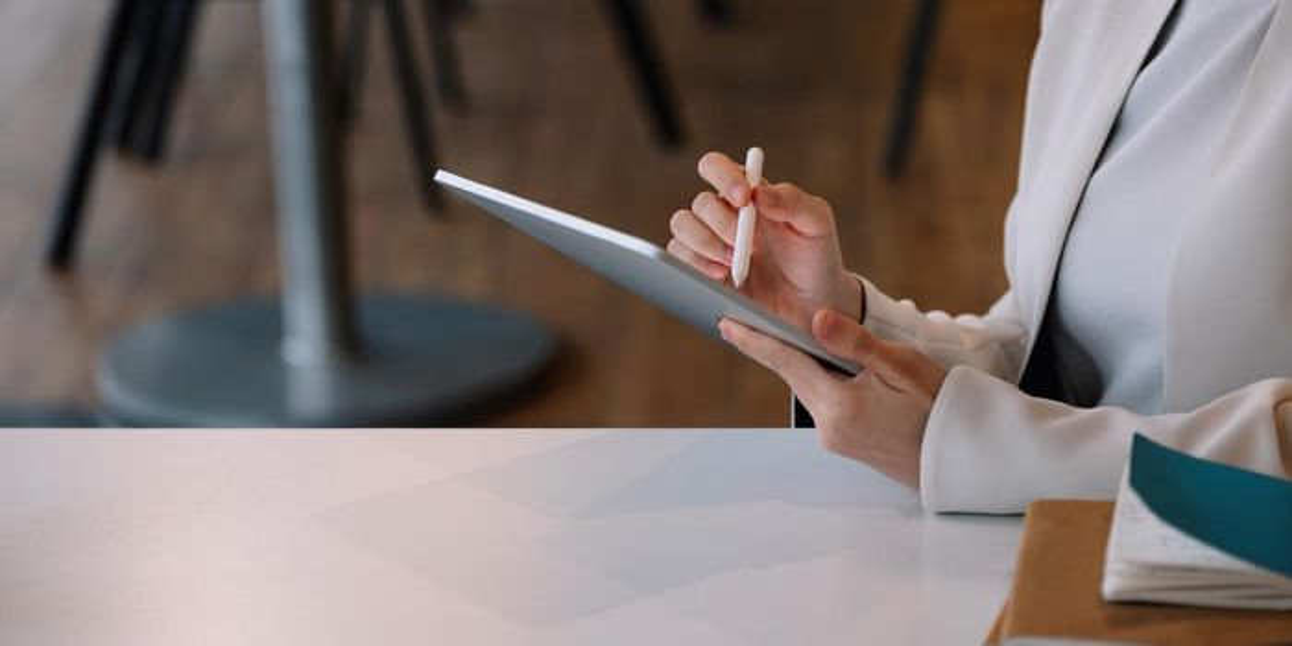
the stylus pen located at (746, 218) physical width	0.01 meters
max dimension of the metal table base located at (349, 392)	0.51 meters
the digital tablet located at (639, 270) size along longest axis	0.25 meters
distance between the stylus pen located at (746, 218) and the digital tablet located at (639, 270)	0.17 meters
